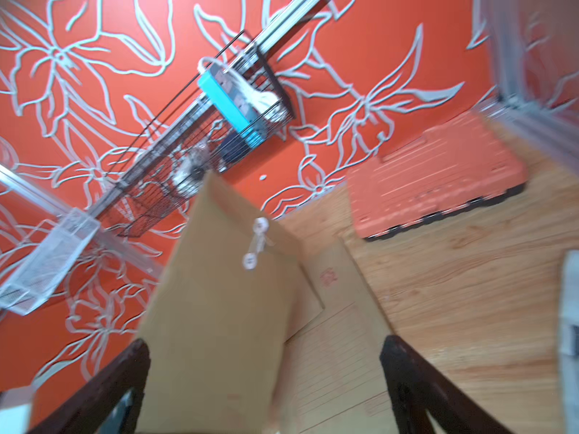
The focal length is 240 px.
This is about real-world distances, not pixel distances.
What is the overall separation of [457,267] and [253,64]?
1.683 ft

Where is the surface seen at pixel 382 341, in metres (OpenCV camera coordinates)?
(0.144, 0.184, 0.407)

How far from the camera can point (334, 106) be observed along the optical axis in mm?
594

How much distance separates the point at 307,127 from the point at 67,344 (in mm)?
893

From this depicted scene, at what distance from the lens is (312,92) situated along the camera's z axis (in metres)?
0.572

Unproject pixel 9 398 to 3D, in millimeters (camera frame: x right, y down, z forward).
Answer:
(-232, 141, 182)

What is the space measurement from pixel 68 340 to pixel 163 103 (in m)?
0.696

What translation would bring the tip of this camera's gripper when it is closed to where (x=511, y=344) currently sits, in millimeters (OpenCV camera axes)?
(279, 98, 235)

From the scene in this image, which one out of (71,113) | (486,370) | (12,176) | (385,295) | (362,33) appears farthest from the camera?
(12,176)

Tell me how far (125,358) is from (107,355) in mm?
920

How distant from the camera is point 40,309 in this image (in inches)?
24.80

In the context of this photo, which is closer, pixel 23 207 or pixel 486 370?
pixel 486 370

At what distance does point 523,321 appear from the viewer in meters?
0.338

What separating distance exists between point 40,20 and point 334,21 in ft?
1.973

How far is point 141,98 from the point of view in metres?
0.551

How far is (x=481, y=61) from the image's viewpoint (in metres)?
0.548

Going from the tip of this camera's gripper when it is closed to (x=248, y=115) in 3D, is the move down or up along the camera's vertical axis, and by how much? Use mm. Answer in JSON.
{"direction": "up", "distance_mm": 231}

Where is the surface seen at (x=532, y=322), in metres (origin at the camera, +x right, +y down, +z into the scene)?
(0.296, 0.120, 0.333)

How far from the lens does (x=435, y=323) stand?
385mm

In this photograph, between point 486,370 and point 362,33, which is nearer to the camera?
point 486,370

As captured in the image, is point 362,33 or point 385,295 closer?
point 385,295

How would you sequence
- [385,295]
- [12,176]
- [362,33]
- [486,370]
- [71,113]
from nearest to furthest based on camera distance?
[486,370] < [385,295] < [362,33] < [71,113] < [12,176]

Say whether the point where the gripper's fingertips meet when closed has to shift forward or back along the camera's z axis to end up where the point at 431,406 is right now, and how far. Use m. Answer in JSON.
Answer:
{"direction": "back", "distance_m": 0.020}

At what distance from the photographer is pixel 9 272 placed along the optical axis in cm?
59.8

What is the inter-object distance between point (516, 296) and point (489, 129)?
26.3 cm

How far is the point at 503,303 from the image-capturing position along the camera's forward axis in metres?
0.358

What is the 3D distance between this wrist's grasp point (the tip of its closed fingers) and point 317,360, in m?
0.404
